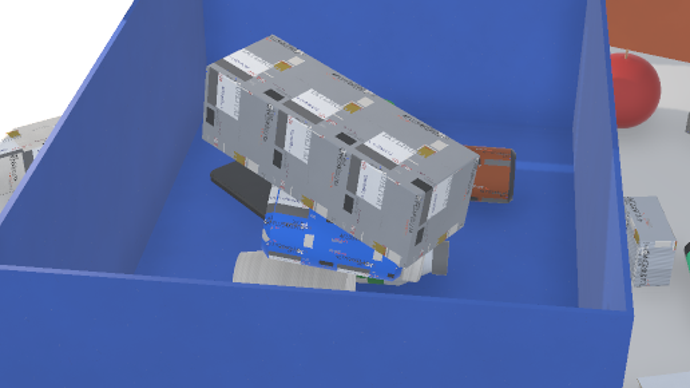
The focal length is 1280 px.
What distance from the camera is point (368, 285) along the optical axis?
112.9 cm

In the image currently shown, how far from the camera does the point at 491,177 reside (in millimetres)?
1206

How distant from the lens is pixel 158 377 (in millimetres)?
820

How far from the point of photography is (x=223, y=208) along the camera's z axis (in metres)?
1.23

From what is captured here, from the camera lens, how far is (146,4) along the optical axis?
44.40 inches

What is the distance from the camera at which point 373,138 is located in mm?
908

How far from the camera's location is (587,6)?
4.158 feet

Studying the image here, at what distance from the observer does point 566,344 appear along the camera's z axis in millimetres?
764

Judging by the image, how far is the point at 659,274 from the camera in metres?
1.12
